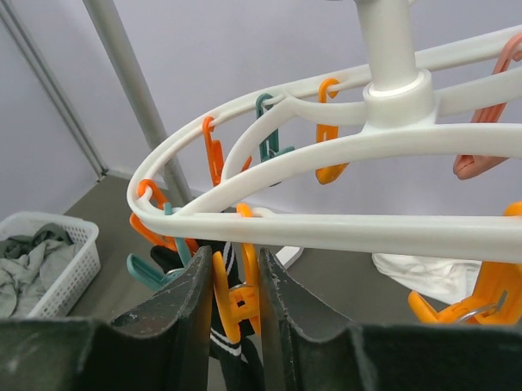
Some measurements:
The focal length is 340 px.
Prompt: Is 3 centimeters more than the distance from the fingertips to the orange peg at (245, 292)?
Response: yes

